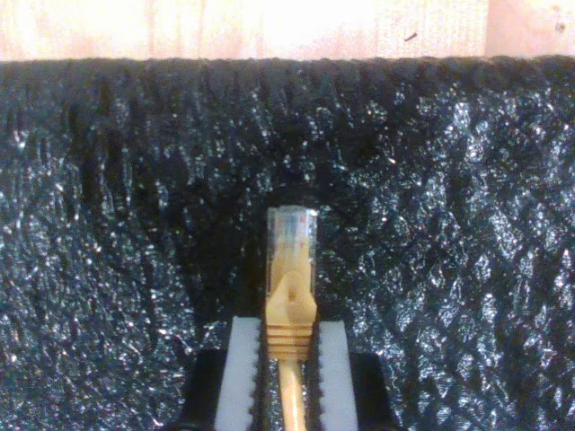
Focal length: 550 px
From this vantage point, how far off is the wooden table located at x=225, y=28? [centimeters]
About 20.8 cm from the camera.
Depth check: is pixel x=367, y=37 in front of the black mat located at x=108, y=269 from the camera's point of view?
No.
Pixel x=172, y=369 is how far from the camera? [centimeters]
It's 14.9 cm away.
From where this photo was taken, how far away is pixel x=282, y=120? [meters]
0.128 m, roughly.
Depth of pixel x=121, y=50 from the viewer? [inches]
I'd estimate 8.3 in.
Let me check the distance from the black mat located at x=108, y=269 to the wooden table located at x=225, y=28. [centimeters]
Somewhere around 11.3 cm.
